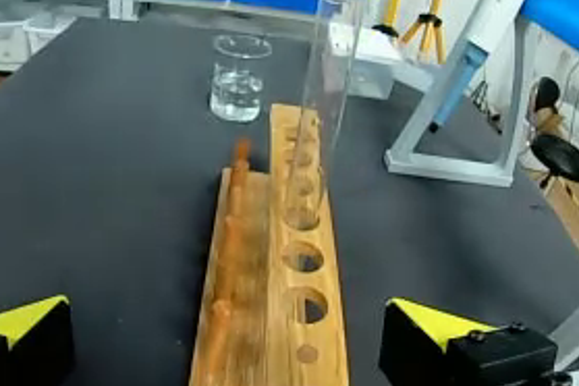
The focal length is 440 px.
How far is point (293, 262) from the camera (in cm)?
21.4
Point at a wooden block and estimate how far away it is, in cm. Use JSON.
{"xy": [308, 328], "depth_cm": 17.8}
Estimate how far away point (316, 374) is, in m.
0.16
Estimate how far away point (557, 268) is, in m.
0.33
